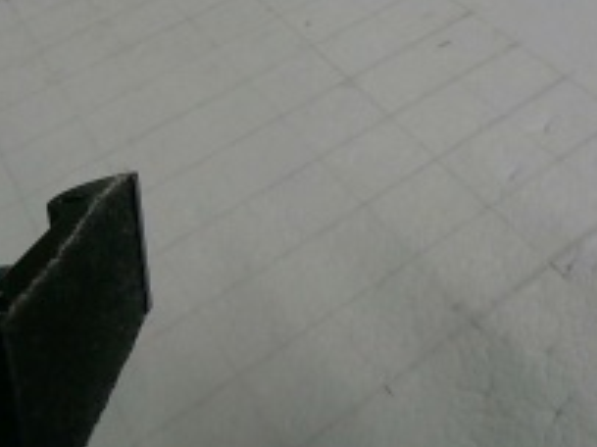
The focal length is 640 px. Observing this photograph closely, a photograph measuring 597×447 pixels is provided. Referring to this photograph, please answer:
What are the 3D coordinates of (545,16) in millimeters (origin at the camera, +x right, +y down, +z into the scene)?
(77, -64, 193)

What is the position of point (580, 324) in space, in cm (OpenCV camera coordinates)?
(6.0, 2.1, 13.5)

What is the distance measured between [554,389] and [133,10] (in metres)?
0.18

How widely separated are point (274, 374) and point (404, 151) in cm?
6.8

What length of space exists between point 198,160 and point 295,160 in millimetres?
27

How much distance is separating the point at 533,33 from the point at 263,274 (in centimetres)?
11.2

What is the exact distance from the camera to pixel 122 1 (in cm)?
22.3

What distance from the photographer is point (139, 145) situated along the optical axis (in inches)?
7.15

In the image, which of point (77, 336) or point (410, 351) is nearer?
point (77, 336)

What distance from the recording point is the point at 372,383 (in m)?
0.13

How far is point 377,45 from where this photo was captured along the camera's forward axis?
19.3cm

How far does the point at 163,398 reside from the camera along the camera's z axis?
13.8 cm

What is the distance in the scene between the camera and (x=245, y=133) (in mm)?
179

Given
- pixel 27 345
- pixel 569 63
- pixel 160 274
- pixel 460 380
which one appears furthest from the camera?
pixel 569 63

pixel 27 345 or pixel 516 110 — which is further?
pixel 516 110

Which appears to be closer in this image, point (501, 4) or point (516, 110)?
point (516, 110)

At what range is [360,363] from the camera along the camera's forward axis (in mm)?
137

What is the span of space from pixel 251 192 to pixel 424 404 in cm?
6.9

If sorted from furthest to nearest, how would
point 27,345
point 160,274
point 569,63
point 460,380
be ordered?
point 569,63
point 160,274
point 460,380
point 27,345

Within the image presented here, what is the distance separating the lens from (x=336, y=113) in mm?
179

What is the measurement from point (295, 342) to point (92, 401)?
6.3cm

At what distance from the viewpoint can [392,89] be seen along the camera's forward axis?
0.18m

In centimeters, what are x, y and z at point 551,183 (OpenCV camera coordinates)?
(6.3, -1.0, 15.7)
